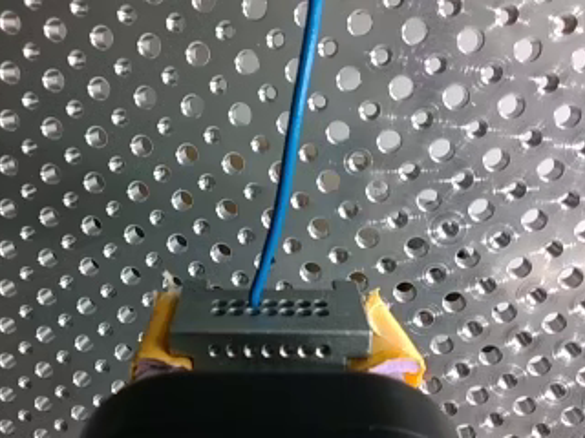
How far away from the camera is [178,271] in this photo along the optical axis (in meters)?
0.244

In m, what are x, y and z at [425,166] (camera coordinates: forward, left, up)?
(0.219, -0.052, 0.020)

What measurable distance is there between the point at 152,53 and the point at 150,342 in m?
0.141

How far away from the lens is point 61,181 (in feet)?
0.783

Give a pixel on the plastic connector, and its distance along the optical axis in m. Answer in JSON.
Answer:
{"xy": [269, 329], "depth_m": 0.113}

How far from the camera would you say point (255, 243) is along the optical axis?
236 millimetres

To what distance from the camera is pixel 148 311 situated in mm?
251

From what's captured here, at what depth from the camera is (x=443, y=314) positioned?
0.770 feet

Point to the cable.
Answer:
[287,165]

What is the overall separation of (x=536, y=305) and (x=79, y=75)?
0.209m

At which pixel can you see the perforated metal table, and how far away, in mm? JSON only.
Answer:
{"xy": [512, 137], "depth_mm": 213}

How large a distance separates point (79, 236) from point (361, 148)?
0.131 metres

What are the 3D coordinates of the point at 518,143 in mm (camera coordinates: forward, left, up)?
(213, -84, 28)

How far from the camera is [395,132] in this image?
0.218 m

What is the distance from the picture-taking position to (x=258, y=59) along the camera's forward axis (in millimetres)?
216

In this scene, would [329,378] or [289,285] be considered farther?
[289,285]

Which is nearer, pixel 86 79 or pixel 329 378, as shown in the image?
pixel 329 378

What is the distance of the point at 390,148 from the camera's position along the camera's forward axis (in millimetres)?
220

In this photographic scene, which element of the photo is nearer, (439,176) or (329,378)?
(329,378)

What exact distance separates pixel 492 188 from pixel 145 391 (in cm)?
17.6
